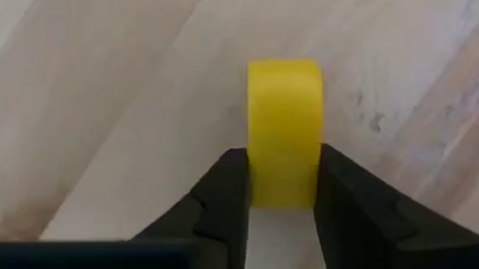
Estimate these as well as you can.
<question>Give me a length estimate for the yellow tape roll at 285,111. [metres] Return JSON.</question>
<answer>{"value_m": 0.036}</answer>
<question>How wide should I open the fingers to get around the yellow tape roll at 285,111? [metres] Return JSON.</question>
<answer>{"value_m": 0.017}</answer>
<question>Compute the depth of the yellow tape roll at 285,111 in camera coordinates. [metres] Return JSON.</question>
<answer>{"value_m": 0.093}</answer>
